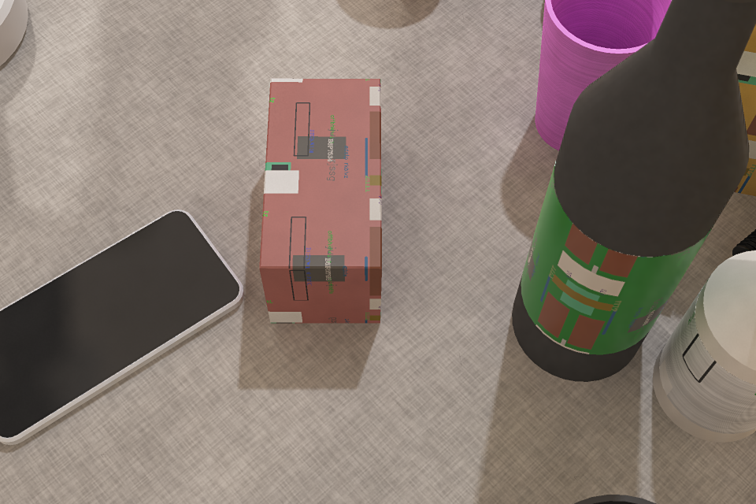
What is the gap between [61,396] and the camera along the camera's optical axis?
554 millimetres

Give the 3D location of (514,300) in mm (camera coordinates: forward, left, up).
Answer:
(587, -80, -28)

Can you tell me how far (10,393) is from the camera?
555 mm

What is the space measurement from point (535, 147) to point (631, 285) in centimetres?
20.1

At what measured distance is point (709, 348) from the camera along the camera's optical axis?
485 mm

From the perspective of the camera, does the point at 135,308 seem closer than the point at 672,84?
No

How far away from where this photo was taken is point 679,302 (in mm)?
594

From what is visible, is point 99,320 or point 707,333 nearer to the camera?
point 707,333

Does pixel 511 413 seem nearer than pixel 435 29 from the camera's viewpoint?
Yes

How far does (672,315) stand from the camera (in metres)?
0.590

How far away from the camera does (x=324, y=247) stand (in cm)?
52.9

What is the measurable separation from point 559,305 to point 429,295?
4.25 inches

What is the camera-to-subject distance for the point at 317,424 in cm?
55.6

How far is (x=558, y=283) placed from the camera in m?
0.491

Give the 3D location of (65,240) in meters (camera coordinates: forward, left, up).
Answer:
(0.610, 0.189, 0.007)

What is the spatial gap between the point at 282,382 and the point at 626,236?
8.95 inches

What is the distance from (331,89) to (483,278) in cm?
14.3
